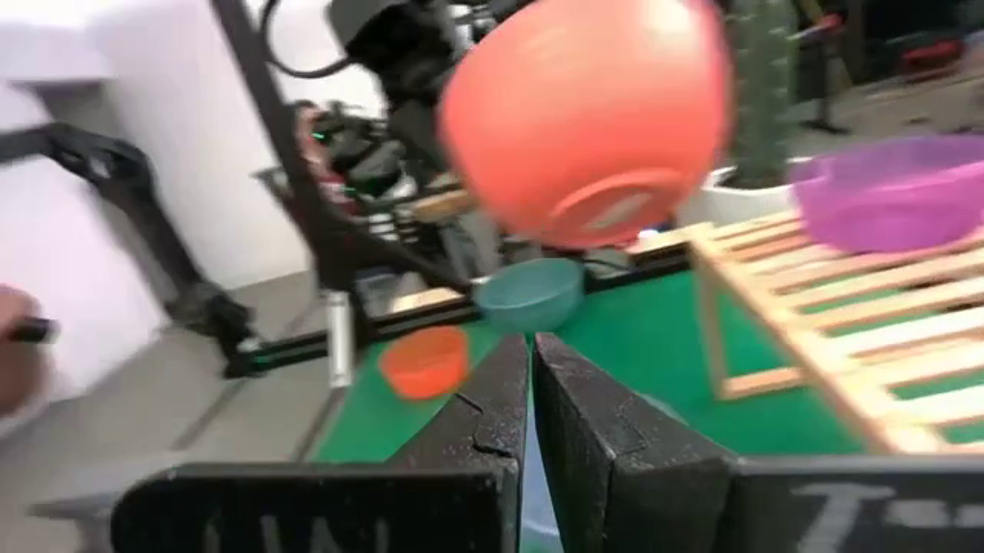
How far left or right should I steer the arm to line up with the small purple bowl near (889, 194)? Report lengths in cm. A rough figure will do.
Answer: 23cm right or so.
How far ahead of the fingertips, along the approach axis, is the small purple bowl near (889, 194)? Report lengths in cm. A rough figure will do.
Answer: Approx. 20cm.
